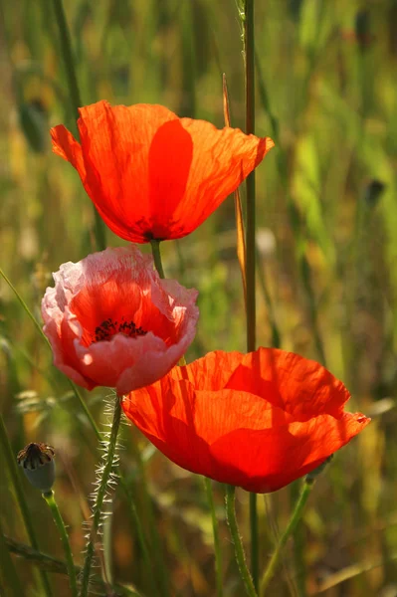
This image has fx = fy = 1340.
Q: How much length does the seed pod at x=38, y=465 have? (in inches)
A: 0.6 in.
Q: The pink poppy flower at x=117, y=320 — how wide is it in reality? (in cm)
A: 4.3 cm.
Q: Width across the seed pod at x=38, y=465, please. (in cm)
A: 0.9 cm.
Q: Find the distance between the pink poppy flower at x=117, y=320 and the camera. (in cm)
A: 39.3 cm.
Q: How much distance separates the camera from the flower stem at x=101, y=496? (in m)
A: 0.357 m.
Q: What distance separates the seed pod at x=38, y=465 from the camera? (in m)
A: 0.375 m.
